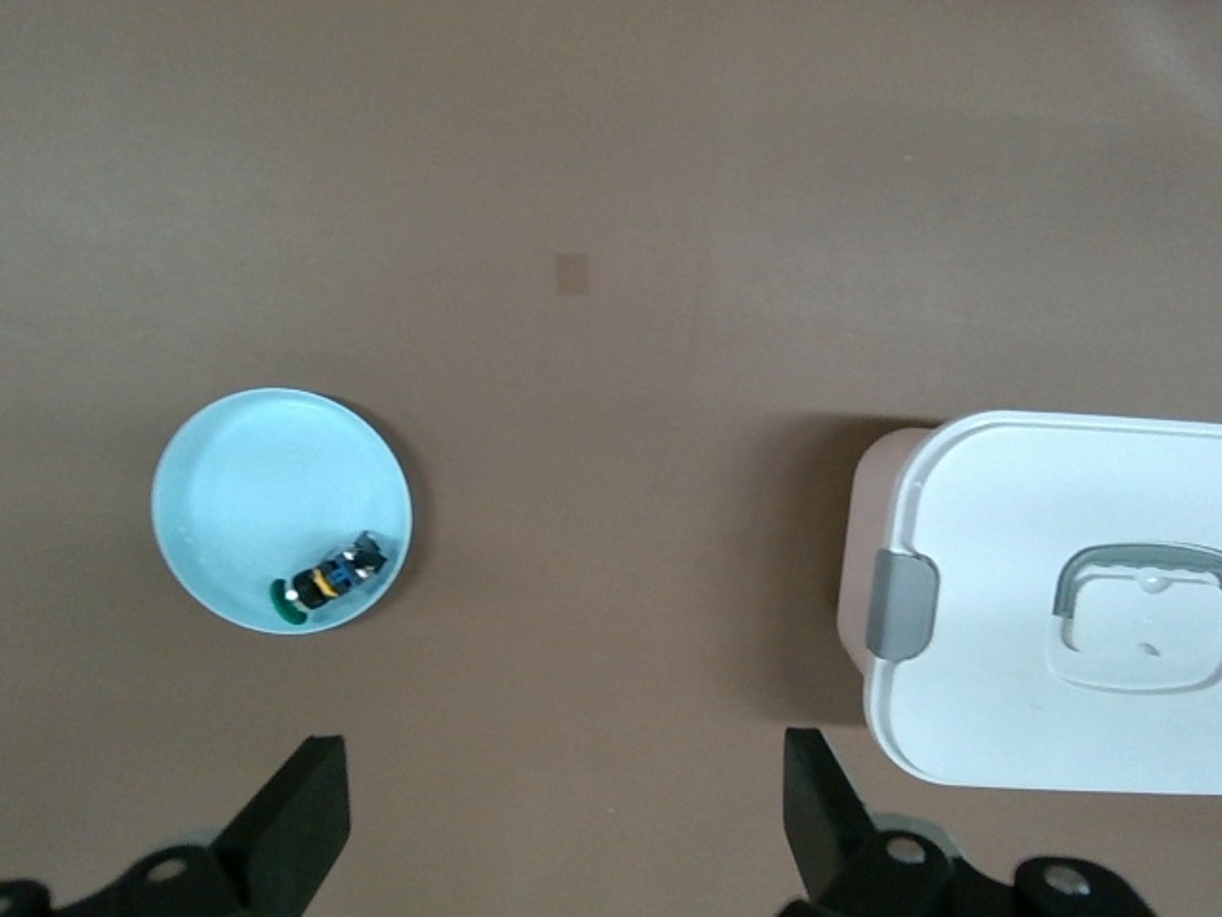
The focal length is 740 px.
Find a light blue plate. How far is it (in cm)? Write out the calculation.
Pixel: (270, 482)
Opposite edges: (153, 511), (411, 511)
Span in pixels = 411 − 153 = 258 px
Real span ≈ 18.6 cm
Distance = focal length × real span / span in pixels = 740 × 18.6 / 258 = 53.3 cm
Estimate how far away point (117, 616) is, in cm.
56.0
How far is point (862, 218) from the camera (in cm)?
55.0
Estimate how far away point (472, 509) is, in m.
0.56
